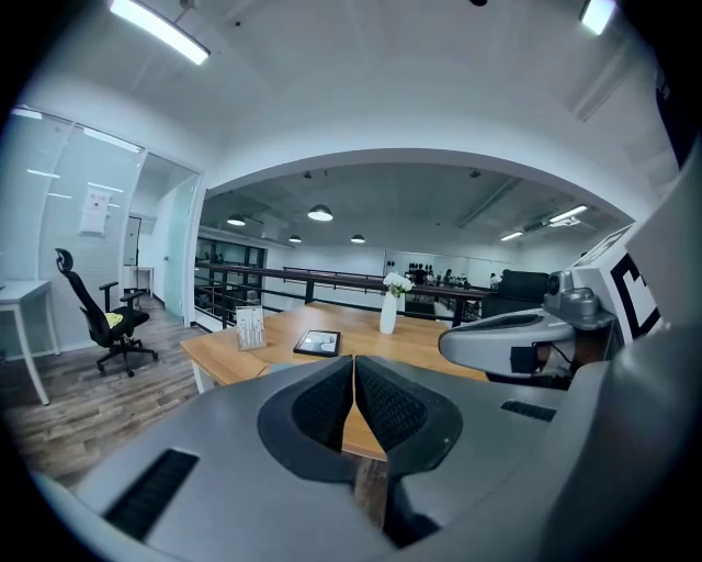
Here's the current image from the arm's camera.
Question: Which lies at a shorter distance from the camera: the surface at <427, 322> or the surface at <346, 148>?
Answer: surface at <427, 322>

Question: how far between the surface at <495, 189> and the surface at <460, 329>
Measure in millimeters. Leave out the unit.
Answer: 4816

Question: I want to know how far the surface at <394, 369> is from the camera. Measure in millimeters. Leave out the unit.
Answer: 87

Question: need distance the surface at <212, 361> to the surface at <346, 148>
Measure in millimeters. Leave out the unit.
Answer: 1824

